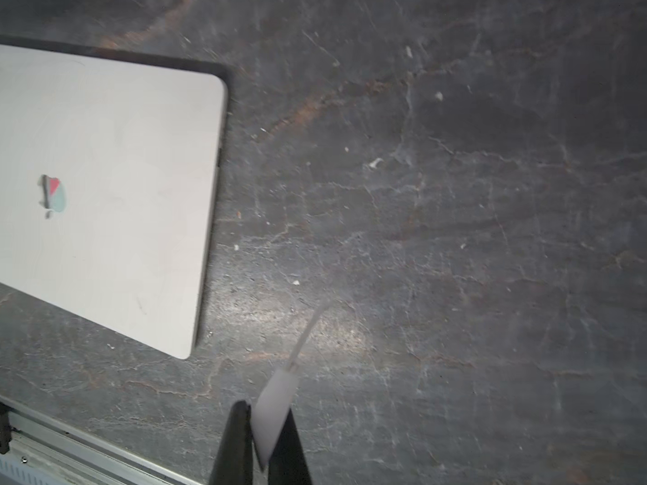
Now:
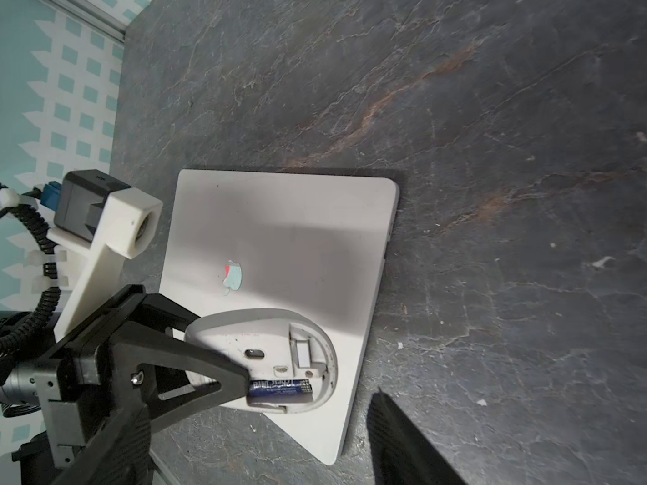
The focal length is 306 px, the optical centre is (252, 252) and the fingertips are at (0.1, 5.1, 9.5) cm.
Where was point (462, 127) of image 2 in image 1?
[282, 19]
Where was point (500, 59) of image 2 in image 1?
out of view
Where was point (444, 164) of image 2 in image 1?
[267, 63]
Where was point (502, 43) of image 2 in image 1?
out of view
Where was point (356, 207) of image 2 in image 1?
[185, 109]
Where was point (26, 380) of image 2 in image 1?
out of view
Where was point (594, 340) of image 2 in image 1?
[365, 224]
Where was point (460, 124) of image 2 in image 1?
[281, 16]
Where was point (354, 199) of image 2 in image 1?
[182, 98]
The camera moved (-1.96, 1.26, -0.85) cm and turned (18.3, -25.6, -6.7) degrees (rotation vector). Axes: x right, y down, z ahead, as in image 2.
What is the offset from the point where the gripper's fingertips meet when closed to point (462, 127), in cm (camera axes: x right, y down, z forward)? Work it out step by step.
Same point in image 1: (282, 19)
Lens distortion: small
With the camera's turn undone = (282, 19) rotated by (-18.3, 25.6, 6.7) degrees = (441, 136)
Shift in x = 441 − 462 = -21 px
Pixels from centre = 441 − 252 = 189 px
Depth = (focal length × move right − pixels from centre × move ahead) / shift = (306 × (-1.96) − 189 × (-0.85)) / (-21) = (-599.76 − (-160.65)) / (-21) = -439.11 / (-21) = 20.9 cm
Right of the camera ≈ 14.4 cm
Down from the camera ≈ -8.0 cm
Offset = (right, down, depth) − fingertips = (14.4, -8.0, 20.9) − (0.1, 5.1, 9.5) = (14.3, -13.1, 11.4) cm
Between the fingers? no
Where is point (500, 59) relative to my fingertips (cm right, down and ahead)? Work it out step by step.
Same point in image 1: out of view, so can't triangulate
Depth ≈ 19.5 cm
Right of the camera ≈ 15.9 cm
Down from the camera ≈ -11.5 cm
Offset = (right, down, depth) − fingertips = (15.9, -11.5, 19.5) − (0.1, 5.1, 9.5) = (15.8, -16.6, 10.0) cm
Between the fingers? no
